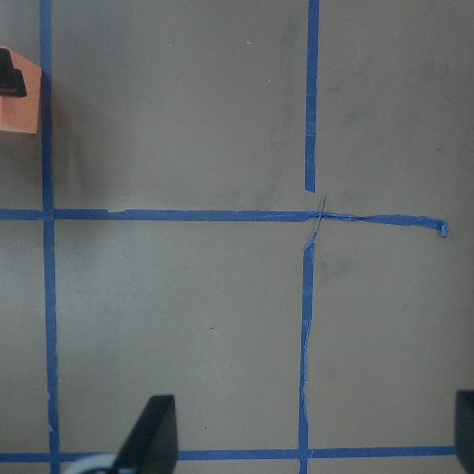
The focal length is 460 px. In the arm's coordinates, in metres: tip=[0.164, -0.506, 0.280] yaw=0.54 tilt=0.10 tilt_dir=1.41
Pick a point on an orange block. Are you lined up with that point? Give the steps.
Orange block: pixel (10, 114)
Spot straight below the gripper: (274, 290)
Offset right in the picture ≈ -0.216 m
Offset up in the picture ≈ 0.160 m
Picture right, in the arm's axes = (cos(yaw), sin(yaw)) = (cos(0.54), sin(0.54)) = (0.858, 0.514)
Picture up, in the arm's axes = (-sin(yaw), cos(yaw)) = (-0.514, 0.858)
Move = offset right × picture right + offset up × picture up = -0.216 × (0.858, 0.514) + 0.160 × (-0.514, 0.858) = (-0.268, 0.026) m
Target = tip + move = (0.164, -0.506) + (-0.268, 0.026) = (-0.104, -0.480) m
Length of the move = √((-0.268)² + 0.026²) = 0.269 m
Lined up (within 0.02 m)? 0.269 ≥ 0.02, so no
